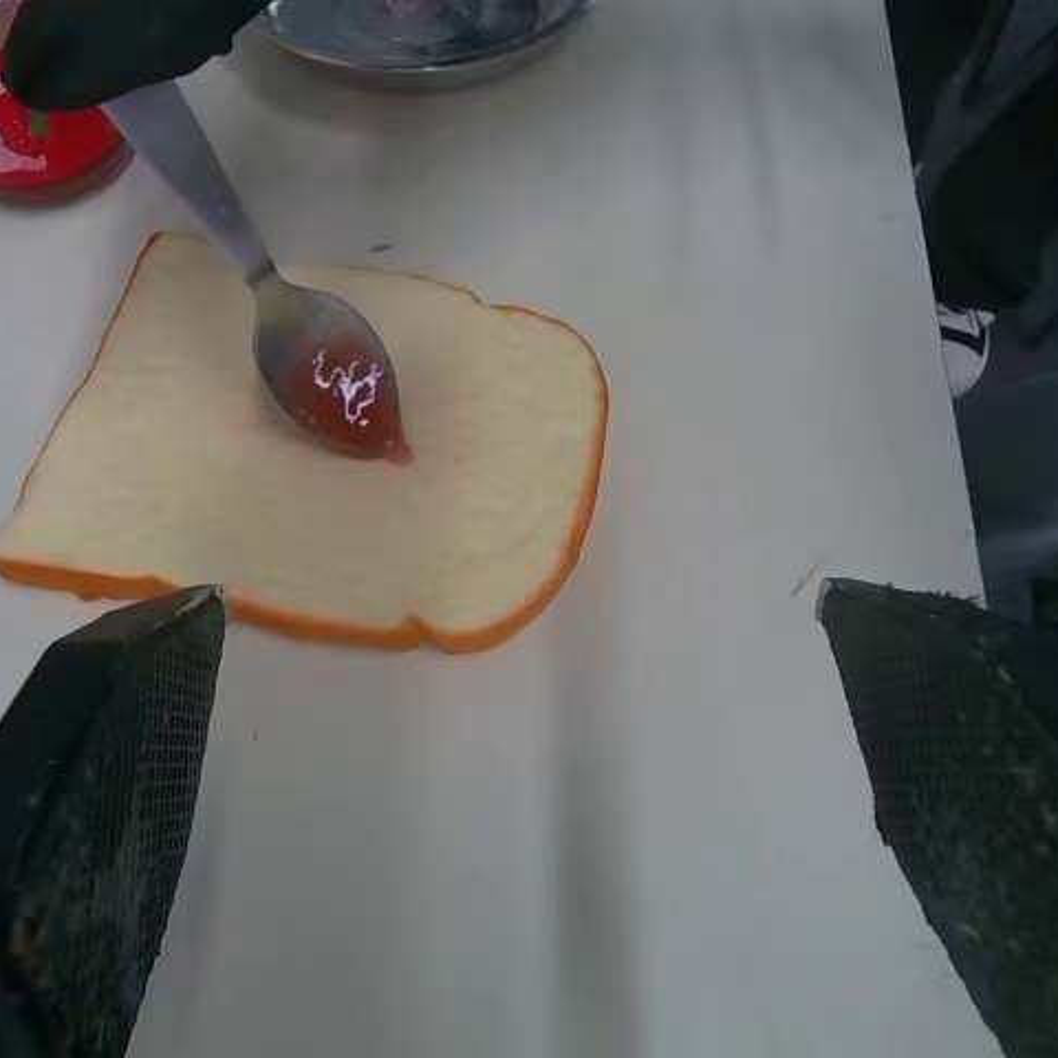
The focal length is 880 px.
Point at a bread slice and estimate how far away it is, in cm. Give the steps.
Pixel: (173, 479)
Edge pixels: (72, 403), (594, 501)
Size in pixels = √((594 - 72)² + (501 - 403)²) = 531 px
Real size ≈ 13.7 cm
Distance from the camera = focal length · real size / size in pixels = 880 · 13.7 / 531 = 22.7 cm
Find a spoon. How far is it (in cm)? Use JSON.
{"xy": [325, 364], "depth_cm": 20.3}
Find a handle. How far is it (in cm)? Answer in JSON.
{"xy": [153, 115], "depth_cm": 15.9}
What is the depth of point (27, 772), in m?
0.061
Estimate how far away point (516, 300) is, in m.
0.254
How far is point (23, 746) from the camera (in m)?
0.064
